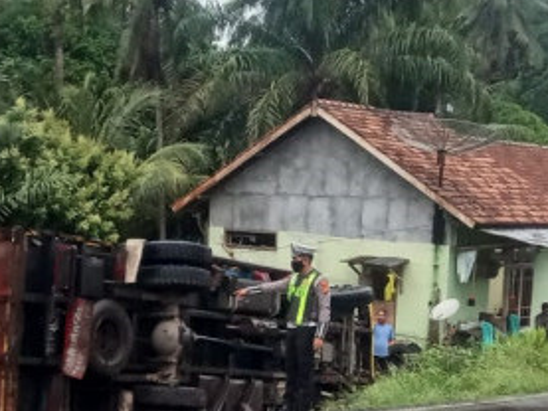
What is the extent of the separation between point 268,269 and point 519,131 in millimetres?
20003

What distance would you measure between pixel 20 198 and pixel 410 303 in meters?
7.24

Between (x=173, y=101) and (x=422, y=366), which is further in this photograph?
(x=173, y=101)

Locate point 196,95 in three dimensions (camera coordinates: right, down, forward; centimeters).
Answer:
(-189, -269, 3091)

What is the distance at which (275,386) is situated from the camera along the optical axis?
16139mm

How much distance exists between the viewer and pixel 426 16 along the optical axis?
108 feet

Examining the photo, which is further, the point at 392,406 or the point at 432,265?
the point at 432,265

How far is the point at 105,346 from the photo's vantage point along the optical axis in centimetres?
1344

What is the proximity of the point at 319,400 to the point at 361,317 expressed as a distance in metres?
1.83

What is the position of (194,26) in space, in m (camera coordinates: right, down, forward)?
(-2.09, -4.73, 33.31)

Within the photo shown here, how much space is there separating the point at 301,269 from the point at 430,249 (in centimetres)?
913

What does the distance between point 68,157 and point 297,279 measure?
9935mm

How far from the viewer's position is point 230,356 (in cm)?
1533

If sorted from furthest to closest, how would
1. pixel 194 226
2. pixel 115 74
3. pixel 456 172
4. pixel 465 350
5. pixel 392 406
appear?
pixel 115 74 → pixel 194 226 → pixel 456 172 → pixel 465 350 → pixel 392 406

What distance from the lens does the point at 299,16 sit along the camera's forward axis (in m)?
30.9

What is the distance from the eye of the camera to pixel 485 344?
20.1m

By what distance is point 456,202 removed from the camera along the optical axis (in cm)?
2225

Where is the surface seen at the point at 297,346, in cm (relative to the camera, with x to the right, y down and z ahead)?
(24, 149, 1347)

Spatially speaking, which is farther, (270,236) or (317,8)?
(317,8)

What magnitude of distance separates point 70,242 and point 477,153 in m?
14.3

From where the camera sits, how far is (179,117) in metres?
31.1

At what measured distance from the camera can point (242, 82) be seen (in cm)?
3020

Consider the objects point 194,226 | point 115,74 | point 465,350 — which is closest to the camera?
point 465,350
